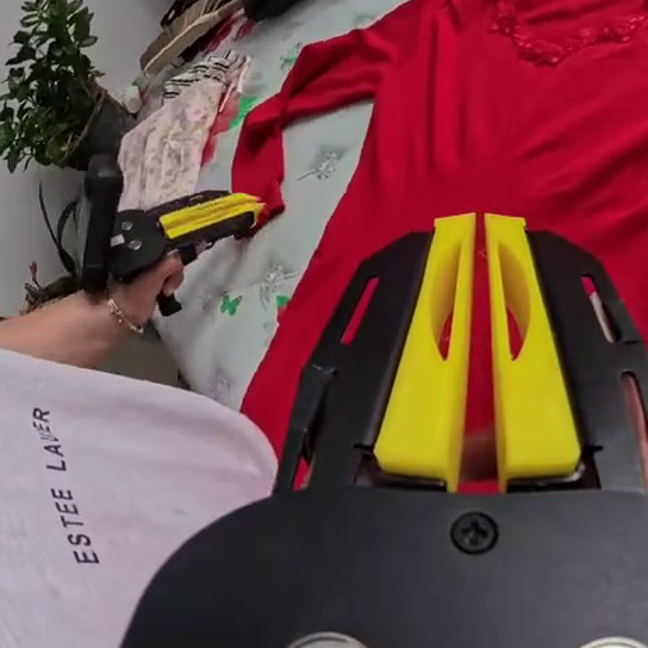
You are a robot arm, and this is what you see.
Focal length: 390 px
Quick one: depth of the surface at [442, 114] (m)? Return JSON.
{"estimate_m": 0.281}

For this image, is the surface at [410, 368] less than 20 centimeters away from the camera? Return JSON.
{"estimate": true}

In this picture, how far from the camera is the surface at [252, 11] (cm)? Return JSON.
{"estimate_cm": 57.7}

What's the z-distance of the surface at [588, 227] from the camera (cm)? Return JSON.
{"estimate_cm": 19.4}

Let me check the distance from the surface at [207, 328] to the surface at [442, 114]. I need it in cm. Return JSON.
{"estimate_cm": 35.7}

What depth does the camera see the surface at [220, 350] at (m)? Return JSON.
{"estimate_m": 0.458}

